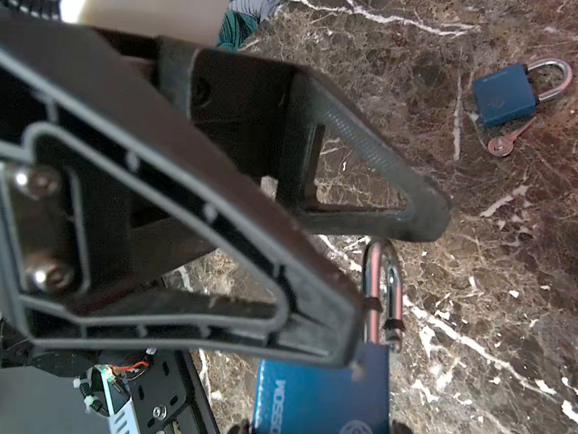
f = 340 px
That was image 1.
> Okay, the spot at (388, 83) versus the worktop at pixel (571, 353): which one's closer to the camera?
the worktop at pixel (571, 353)
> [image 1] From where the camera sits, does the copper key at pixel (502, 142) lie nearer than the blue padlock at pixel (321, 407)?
no
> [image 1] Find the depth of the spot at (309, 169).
about 14.8 centimeters
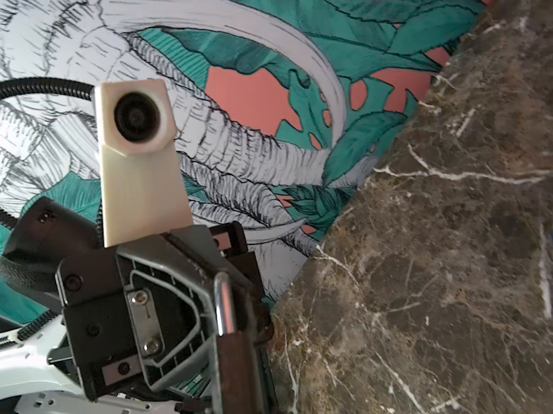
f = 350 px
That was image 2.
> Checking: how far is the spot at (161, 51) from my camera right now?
about 56.1 centimeters
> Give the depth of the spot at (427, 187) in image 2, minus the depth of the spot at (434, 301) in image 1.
23.0 centimeters
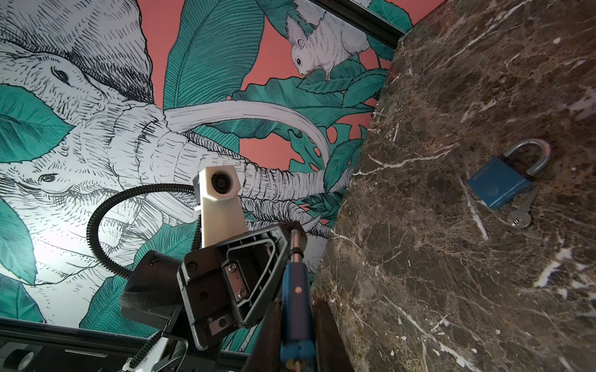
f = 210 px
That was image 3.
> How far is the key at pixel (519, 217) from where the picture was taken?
about 20.9 centimeters
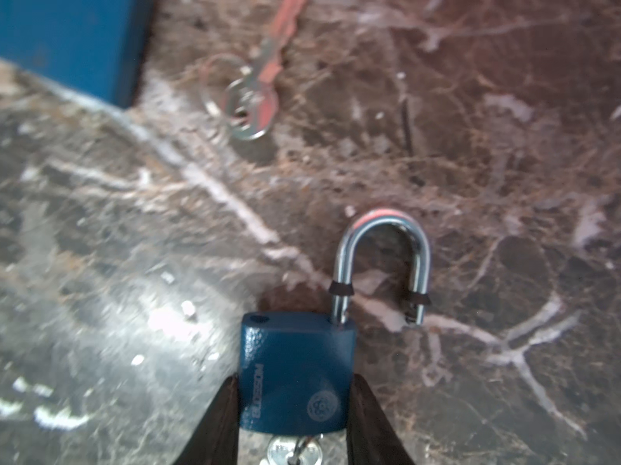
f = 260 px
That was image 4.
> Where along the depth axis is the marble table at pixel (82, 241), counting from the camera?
about 8.6 centimeters
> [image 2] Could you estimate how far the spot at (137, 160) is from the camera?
about 17.1 centimeters
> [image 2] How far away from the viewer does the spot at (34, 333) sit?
about 31.0 centimeters
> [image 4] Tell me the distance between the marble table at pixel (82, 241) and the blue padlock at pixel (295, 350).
about 8.3 centimeters
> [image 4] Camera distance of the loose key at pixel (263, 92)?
about 8.0 centimeters
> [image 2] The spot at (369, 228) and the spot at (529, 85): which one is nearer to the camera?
the spot at (529, 85)
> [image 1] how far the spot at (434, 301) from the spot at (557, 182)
about 12.5 centimeters
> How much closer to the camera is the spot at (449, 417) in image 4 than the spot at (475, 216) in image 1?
16.8 centimeters
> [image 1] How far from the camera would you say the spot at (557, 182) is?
about 25.0 centimeters
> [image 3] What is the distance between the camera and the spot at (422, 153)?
about 35.8 centimeters
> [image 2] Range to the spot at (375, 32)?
about 62.5 centimeters
